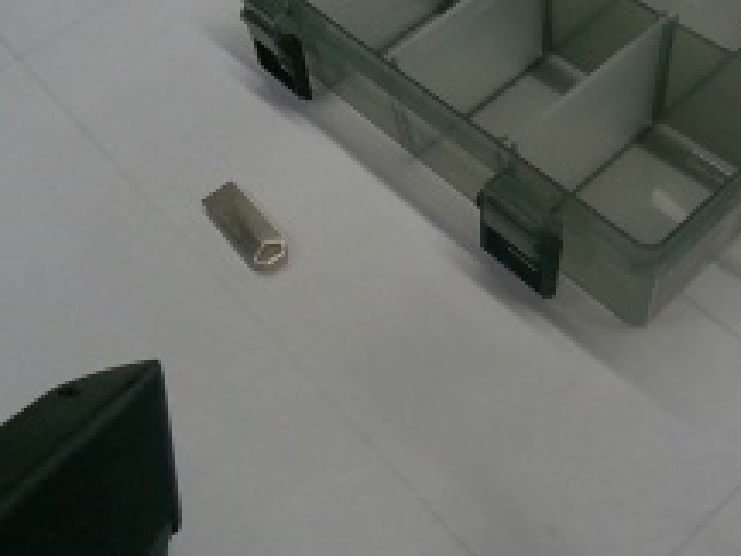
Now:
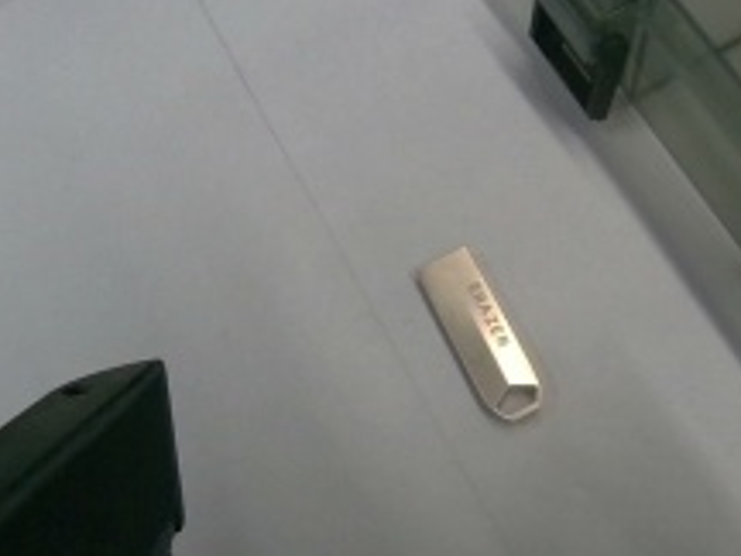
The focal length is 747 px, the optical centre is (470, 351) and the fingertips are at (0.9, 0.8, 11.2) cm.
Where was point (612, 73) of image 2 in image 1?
[298, 61]
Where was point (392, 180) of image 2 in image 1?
[183, 159]
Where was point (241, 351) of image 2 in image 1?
[93, 275]
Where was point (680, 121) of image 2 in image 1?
[358, 91]
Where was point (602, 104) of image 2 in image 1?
[303, 86]
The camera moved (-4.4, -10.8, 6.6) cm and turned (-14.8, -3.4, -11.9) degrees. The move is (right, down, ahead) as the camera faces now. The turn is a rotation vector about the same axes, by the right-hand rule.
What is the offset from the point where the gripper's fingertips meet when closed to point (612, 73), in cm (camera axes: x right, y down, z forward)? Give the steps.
In image 1: (298, 61)
Lens distortion: small
With the camera's turn undone = (298, 61) rotated by (14.8, 3.4, 11.9) degrees = (415, -217)
Disparity in y = -217 - 73 = -290 px
Pixels from centre = -217 - 351 = -568 px
Depth = (focal length · move down - pixels from centre · move ahead) / disparity = (747 · (-10.8) - (-568) · 6.6) / (-290) = (-8067.6 - (-3748.8)) / (-290) = -4318.8 / (-290) = 14.9 cm
Right of the camera = (x - centre x) · depth / focal length = (612 - 470) · 14.9 / 747 = 2.8 cm
Down from the camera = (y - centre y) · depth / focal length = (73 - 351) · 14.9 / 747 = -5.5 cm
Offset = (right, down, depth) - fingertips = (2.8, -5.5, 14.9) - (0.9, 0.8, 11.2) = (1.9, -6.3, 3.7) cm
Between the fingers? no
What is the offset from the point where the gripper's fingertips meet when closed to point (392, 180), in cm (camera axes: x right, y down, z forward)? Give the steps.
In image 1: (183, 159)
Lens distortion: small
With the camera's turn undone = (183, 159) rotated by (14.8, 3.4, 11.9) degrees = (273, -118)
Disparity in y = -118 - 180 = -298 px
Pixels from centre = -118 - 351 = -469 px
Depth = (focal length · move down - pixels from centre · move ahead) / disparity = (747 · (-10.8) - (-469) · 6.6) / (-298) = (-8067.6 - (-3095.4)) / (-298) = -4972.2 / (-298) = 16.7 cm
Right of the camera = (x - centre x) · depth / focal length = (392 - 470) · 16.7 / 747 = -1.7 cm
Down from the camera = (y - centre y) · depth / focal length = (180 - 351) · 16.7 / 747 = -3.8 cm
Offset = (right, down, depth) - fingertips = (-1.7, -3.8, 16.7) - (0.9, 0.8, 11.2) = (-2.6, -4.6, 5.5) cm
Between the fingers? no
